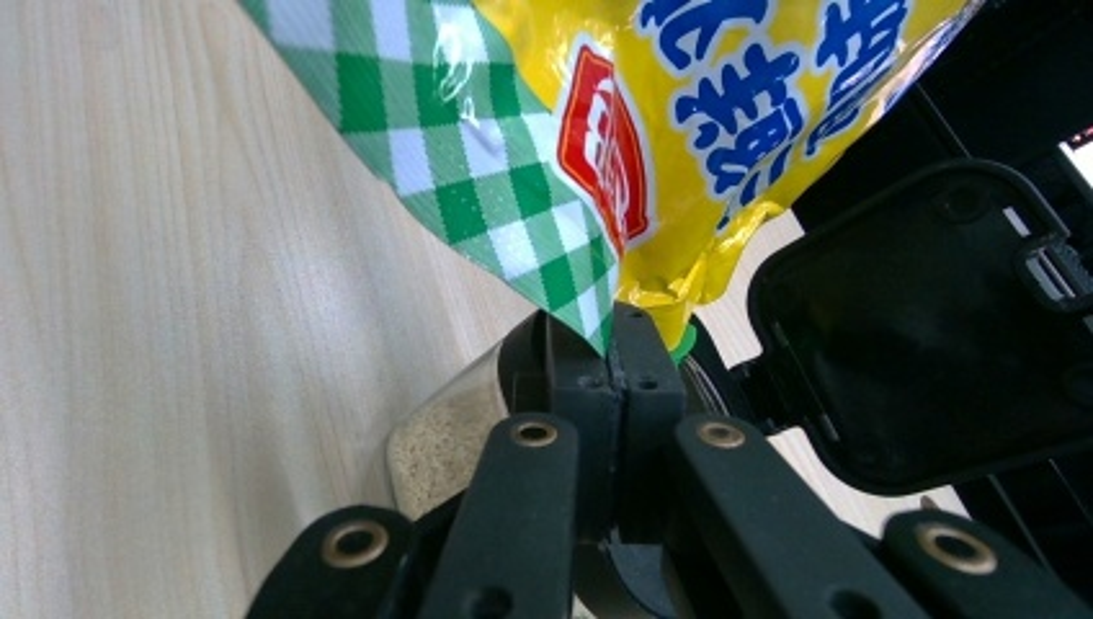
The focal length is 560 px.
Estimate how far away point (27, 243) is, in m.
0.143
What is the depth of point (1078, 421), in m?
0.125
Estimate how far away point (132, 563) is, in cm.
12.6
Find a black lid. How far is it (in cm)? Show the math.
Position in the image: (921, 305)
Opposite edges: (882, 194), (958, 479)
Apparent size = √((958 − 882)² + (479 − 194)²) = 295 px
Real size ≈ 7.5 cm
Distance from the camera = focal length × real size ÷ apparent size = 560 × 7.5 ÷ 295 = 14.2 cm
